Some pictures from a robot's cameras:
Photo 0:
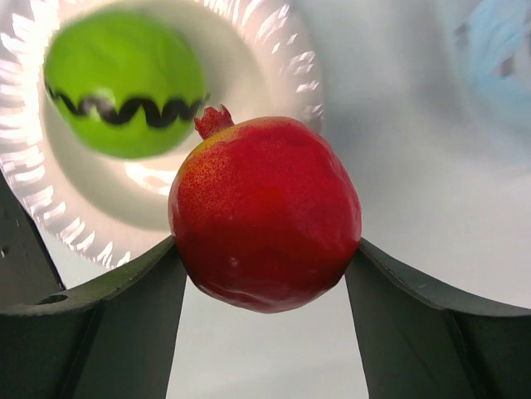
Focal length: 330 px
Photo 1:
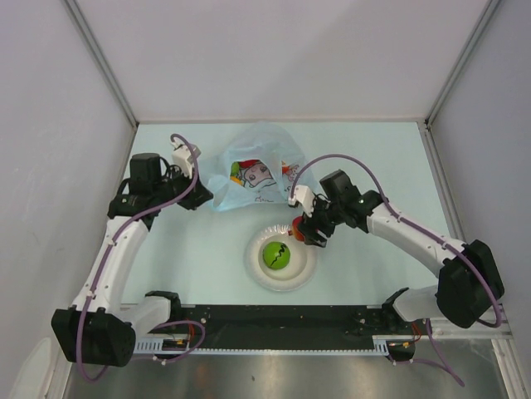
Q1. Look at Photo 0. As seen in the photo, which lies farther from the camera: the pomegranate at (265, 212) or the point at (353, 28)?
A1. The point at (353, 28)

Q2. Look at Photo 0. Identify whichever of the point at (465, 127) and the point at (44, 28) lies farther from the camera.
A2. The point at (465, 127)

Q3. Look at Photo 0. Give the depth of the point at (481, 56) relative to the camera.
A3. 22.3 cm

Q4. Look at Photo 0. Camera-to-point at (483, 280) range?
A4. 25.7 cm

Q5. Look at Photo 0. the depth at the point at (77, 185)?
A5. 21.9 cm

